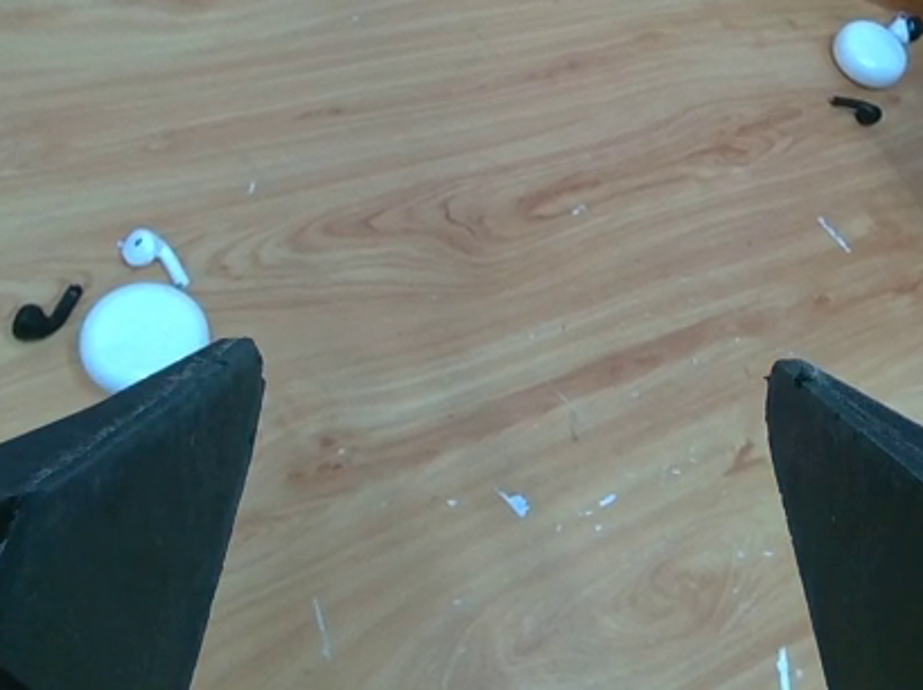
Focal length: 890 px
Prompt: fingertips to the black earbud at x=39, y=319, forward component along the gripper's axis only, in centimetres? Roughly is fine. Digits only.
Response: 12

Prompt: I need the approach-axis distance from the fingertips to the white earbud at x=154, y=251. Measure in centimetres. Roughly is fine. Digits only.
Response: 16

Prompt: You're trying to reach the white earbud at x=154, y=251. Move left or right?
Response: left

Prompt: what's the side-to-side gap from the fingers to the black earbud at x=39, y=319
Measure in centimetres. Roughly is fine. Digits only. Positive means right.
Response: -19

